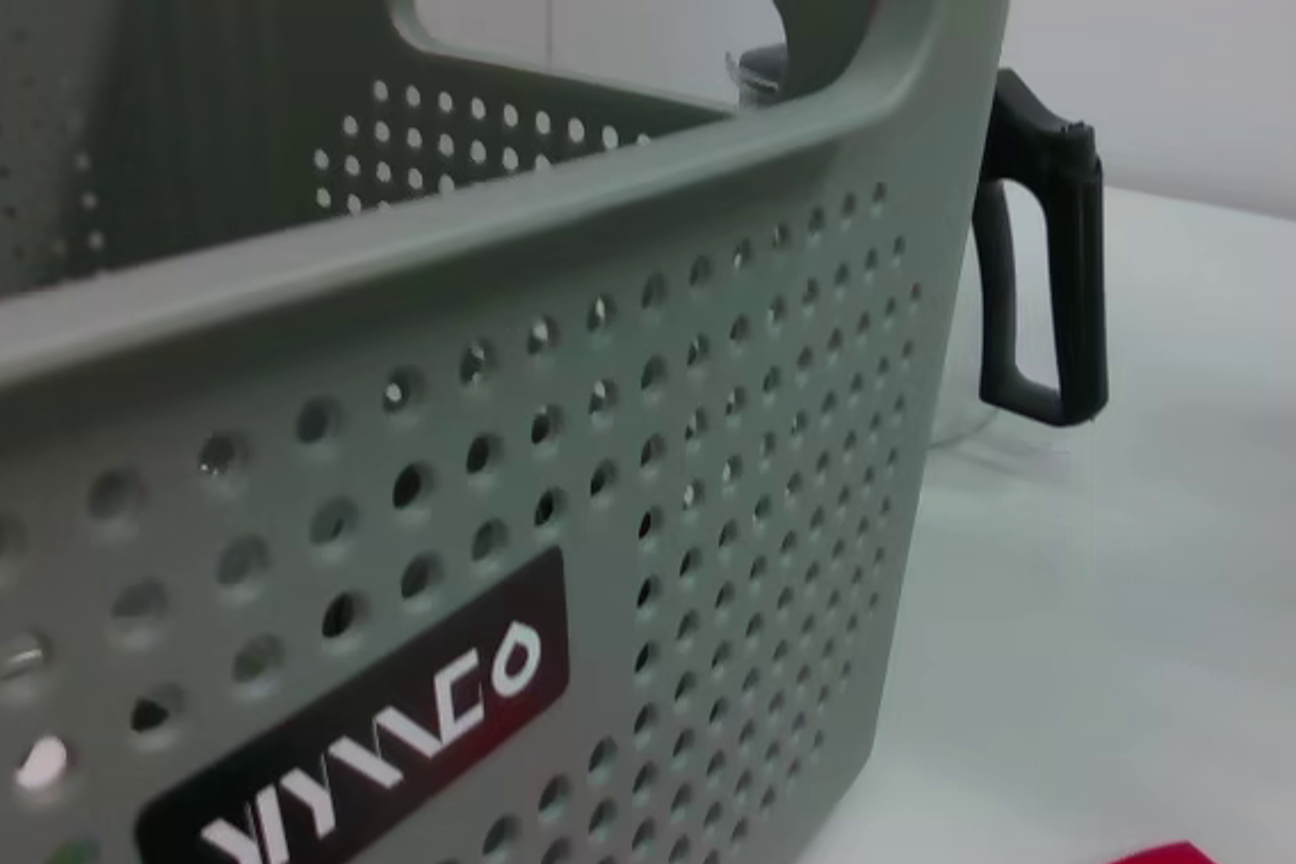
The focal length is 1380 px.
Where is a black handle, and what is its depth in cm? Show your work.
Pixel: (1039, 149)
Opposite edges: (1034, 96), (1043, 421)
Size in the image = √((1043 - 1034)² + (421 - 96)²) = 325 px
Real size ≈ 10.0 cm
Depth = focal length × real size / size in the image = 1380 × 10.0 / 325 = 42.5 cm
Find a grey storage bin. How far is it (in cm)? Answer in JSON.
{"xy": [452, 536], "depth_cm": 14.6}
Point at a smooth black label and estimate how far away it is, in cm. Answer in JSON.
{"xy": [254, 830], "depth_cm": 13.5}
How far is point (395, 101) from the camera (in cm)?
35.3
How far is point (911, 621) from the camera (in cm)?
37.9
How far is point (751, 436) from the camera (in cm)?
19.7
